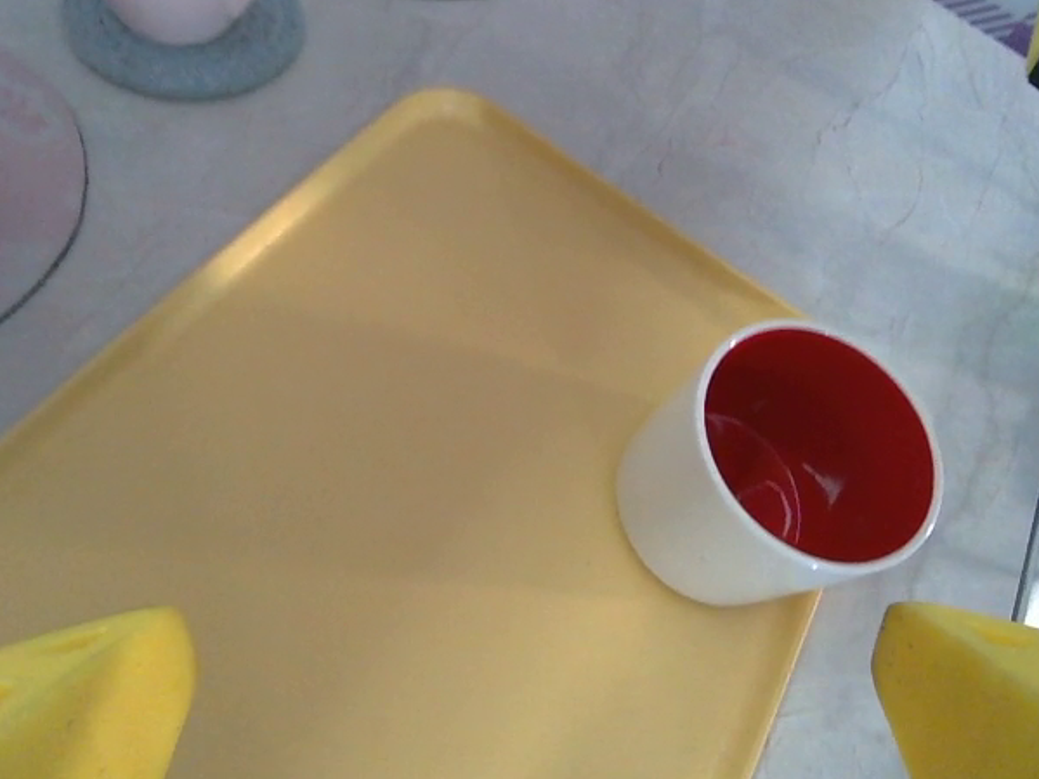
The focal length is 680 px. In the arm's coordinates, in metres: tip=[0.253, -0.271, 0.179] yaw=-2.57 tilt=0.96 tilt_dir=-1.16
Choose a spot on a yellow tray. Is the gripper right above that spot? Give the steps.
Yellow tray: pixel (347, 451)
Where the gripper would land: (428, 702)
Gap right in the image ≈ -0.035 m
Gap up in the image ≈ 0.086 m
Image right, in the arm's axes = (cos(yaw), sin(yaw)) = (cos(-2.57), sin(-2.57)) = (-0.841, -0.541)
Image up, in the arm's axes = (-sin(yaw), cos(yaw)) = (0.541, -0.841)
Move = gap right × image right + gap up × image up = -0.035 × (-0.841, -0.541) + 0.086 × (0.541, -0.841) = (0.076, -0.053) m
New position = tip + move = (0.253, -0.271) + (0.076, -0.053) = (0.329, -0.324) m
Length of the move = √(0.076² + (-0.053)²) = 0.093 m
Lined up (within 0.02 m)? 0.093 ≥ 0.02, so no
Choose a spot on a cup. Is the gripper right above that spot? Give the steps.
Cup: pixel (783, 477)
Where the gripper would land: (428, 702)
Gap right in the image ≈ 0.140 m
Gap up in the image ≈ 0.085 m
Image right, in the arm's axes = (cos(yaw), sin(yaw)) = (cos(-2.57), sin(-2.57)) = (-0.841, -0.541)
Image up, in the arm's axes = (-sin(yaw), cos(yaw)) = (0.541, -0.841)
Move = gap right × image right + gap up × image up = 0.140 × (-0.841, -0.541) + 0.085 × (0.541, -0.841) = (-0.072, -0.147) m
New position = tip + move = (0.253, -0.271) + (-0.072, -0.147) = (0.181, -0.418) m
Length of the move = √((-0.072)² + (-0.147)²) = 0.164 m
Lined up (within 0.02 m)? 0.164 ≥ 0.02, so no
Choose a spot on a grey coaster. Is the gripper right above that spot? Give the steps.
Grey coaster: pixel (254, 52)
Where the gripper would land: (428, 702)
Gap right in the image ≈ -0.102 m
Gap up in the image ≈ 0.280 m
Image right, in the arm's axes = (cos(yaw), sin(yaw)) = (cos(-2.57), sin(-2.57)) = (-0.841, -0.541)
Image up, in the arm's axes = (-sin(yaw), cos(yaw)) = (0.541, -0.841)
Move = gap right × image right + gap up × image up = -0.102 × (-0.841, -0.541) + 0.280 × (0.541, -0.841) = (0.237, -0.180) m
New position = tip + move = (0.253, -0.271) + (0.237, -0.180) = (0.490, -0.451) m
Length of the move = √(0.237² + (-0.180)²) = 0.298 m
Lined up (within 0.02 m)? 0.298 ≥ 0.02, so no
